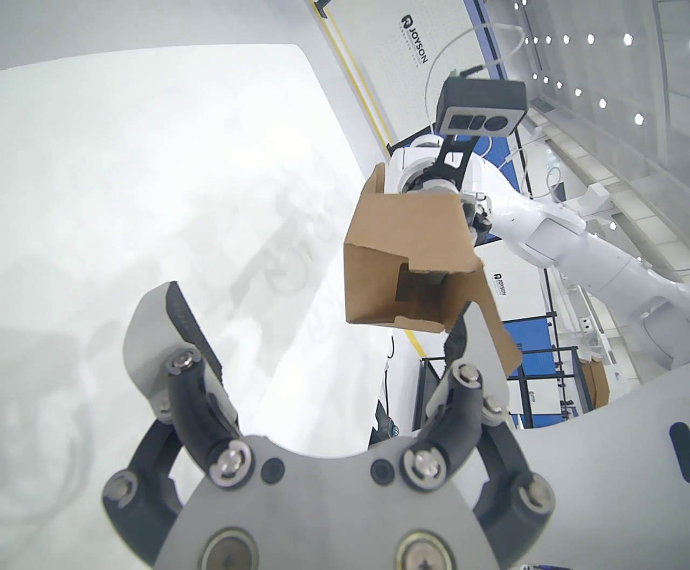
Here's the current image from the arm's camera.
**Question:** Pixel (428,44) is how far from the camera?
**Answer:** Approx. 2.124 m.

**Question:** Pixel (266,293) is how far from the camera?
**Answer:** Approx. 0.316 m.

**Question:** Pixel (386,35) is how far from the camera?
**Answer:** Approx. 2.189 m.

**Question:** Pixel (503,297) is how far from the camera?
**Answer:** Approx. 3.312 m.

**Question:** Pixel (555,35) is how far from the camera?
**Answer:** Approx. 3.941 m.

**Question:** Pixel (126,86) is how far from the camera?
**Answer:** Approx. 0.221 m.

